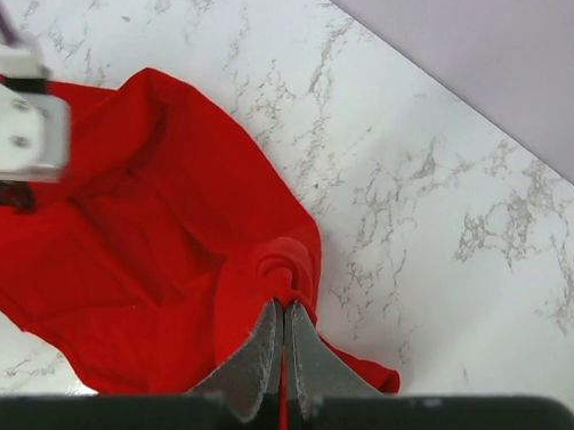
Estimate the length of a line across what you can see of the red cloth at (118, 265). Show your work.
Actual size ≈ 27.2 cm
Opposite edges: (48, 341), (244, 132)
Size in the image = √((244 − 48)² + (341 − 132)²) = 287 px
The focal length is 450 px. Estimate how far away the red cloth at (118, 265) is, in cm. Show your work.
Depth = focal length × actual size / size in the image = 450 × 27.2 / 287 = 42.6 cm
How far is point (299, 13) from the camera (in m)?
0.495
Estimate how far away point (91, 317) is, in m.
0.416
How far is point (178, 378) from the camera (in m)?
0.369
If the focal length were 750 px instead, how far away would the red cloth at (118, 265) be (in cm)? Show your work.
Depth = focal length × actual size / size in the image = 750 × 27.2 / 287 = 71.1 cm
